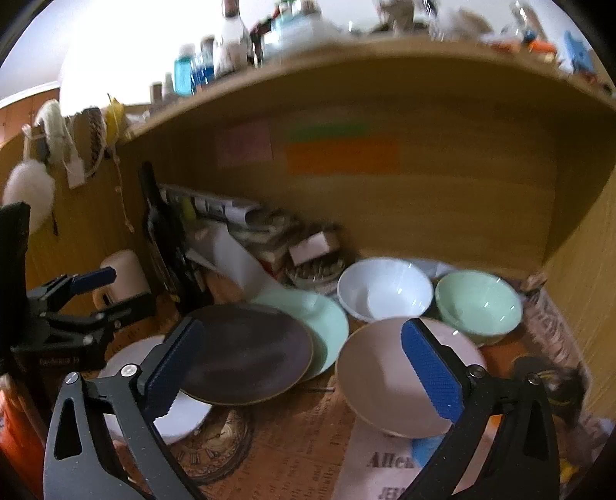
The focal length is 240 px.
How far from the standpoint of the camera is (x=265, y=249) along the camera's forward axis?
401mm

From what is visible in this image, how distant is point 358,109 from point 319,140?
90 millimetres

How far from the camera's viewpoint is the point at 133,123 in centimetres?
29.0

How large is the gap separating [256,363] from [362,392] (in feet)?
0.430

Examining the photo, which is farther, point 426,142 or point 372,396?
point 426,142

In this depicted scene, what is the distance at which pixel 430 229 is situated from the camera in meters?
0.370

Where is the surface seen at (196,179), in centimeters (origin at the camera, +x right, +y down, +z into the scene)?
(-26.5, -19.2, 53.8)

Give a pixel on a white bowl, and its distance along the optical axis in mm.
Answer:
[385,289], 378 mm

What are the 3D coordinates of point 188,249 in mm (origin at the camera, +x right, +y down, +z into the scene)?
(-187, -9, 362)

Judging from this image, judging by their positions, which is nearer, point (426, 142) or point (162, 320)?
point (426, 142)

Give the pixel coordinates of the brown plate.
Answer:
(246, 354)

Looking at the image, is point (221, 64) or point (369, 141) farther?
point (369, 141)

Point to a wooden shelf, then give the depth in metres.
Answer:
(385, 69), 0.162 metres

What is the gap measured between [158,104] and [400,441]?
533 mm

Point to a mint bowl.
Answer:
(477,300)

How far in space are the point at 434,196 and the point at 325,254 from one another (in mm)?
214

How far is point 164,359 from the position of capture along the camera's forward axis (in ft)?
0.242

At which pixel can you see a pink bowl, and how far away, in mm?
(389, 373), 242 mm

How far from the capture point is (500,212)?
294mm

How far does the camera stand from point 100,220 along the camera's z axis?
1.044ft

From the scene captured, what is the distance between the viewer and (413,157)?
1.087ft

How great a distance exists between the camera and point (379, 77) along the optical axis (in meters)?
0.193
